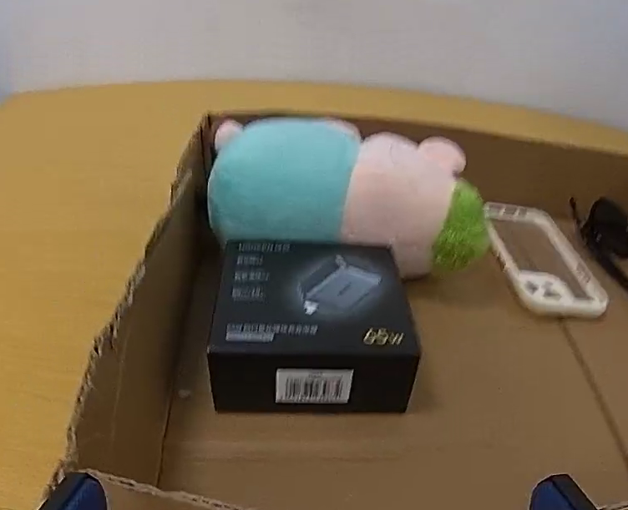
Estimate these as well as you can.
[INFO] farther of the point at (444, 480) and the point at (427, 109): point at (427, 109)
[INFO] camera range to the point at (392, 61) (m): 0.836
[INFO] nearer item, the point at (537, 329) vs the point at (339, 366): point at (339, 366)
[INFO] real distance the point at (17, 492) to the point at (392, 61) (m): 0.827
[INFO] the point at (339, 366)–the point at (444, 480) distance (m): 0.076
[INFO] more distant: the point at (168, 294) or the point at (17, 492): point at (168, 294)
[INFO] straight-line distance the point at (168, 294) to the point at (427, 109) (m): 0.613
